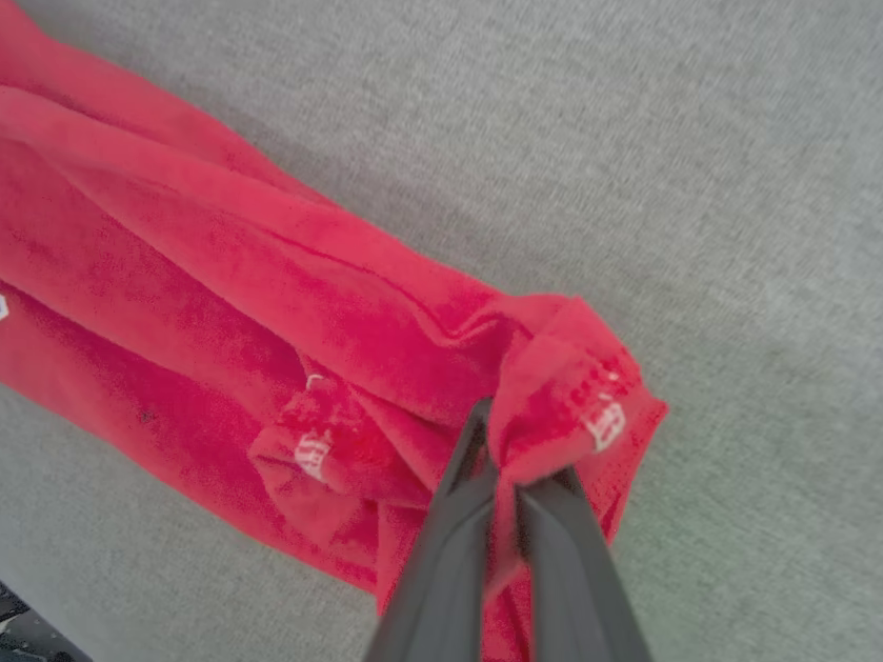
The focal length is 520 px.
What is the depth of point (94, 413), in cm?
15.6
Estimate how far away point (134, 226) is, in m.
0.149
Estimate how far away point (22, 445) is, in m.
0.183
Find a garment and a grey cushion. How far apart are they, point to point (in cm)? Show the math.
Garment: pixel (63, 222), depth ≈ 15.8 cm
Grey cushion: pixel (807, 145), depth ≈ 14.6 cm
Offset across the image ≈ 22.4 cm
Depth offset = 15.8 - 14.6 = 1.2 cm
Distance = √(offset across the image² + depth offset²) = √(22.4² + 1.2²) = 22.4 cm
